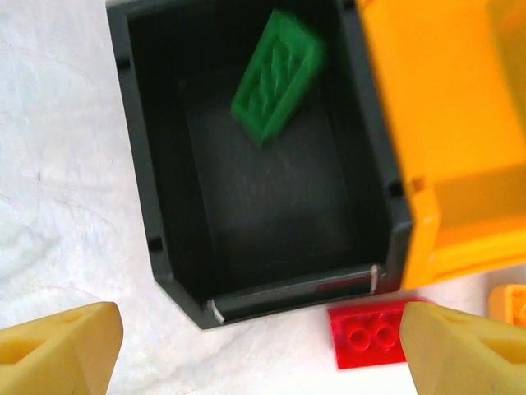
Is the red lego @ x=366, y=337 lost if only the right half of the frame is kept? no
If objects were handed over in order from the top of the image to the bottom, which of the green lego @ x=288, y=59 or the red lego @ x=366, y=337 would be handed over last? the red lego
